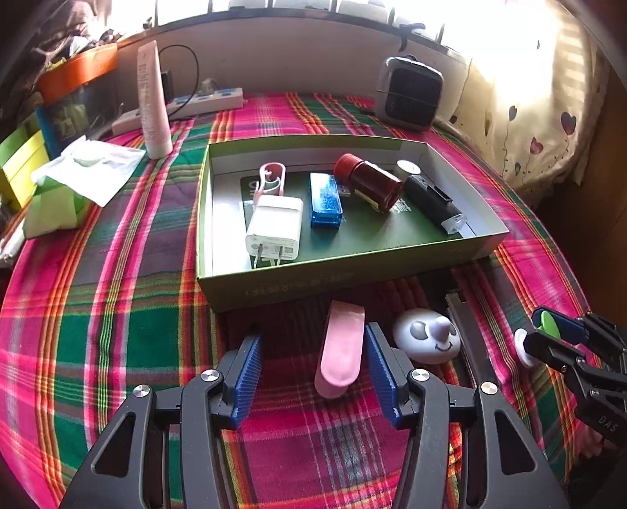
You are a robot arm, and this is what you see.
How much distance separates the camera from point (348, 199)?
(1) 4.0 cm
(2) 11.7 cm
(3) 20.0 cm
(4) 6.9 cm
3
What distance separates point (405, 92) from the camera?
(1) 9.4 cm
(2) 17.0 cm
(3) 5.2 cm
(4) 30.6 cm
4
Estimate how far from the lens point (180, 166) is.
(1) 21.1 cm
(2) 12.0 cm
1
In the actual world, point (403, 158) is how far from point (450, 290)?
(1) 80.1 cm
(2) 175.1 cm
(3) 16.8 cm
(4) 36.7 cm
3
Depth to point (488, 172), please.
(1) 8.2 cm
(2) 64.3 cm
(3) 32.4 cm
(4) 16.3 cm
3
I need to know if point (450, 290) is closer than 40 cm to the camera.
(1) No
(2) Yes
2
